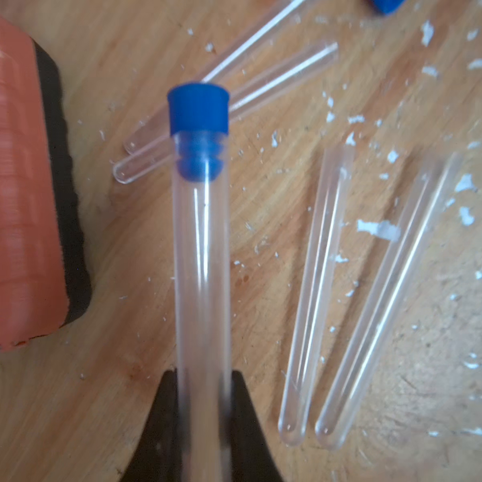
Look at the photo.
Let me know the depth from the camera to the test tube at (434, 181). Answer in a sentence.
The camera sees the test tube at (434, 181) at a depth of 14.0 cm.

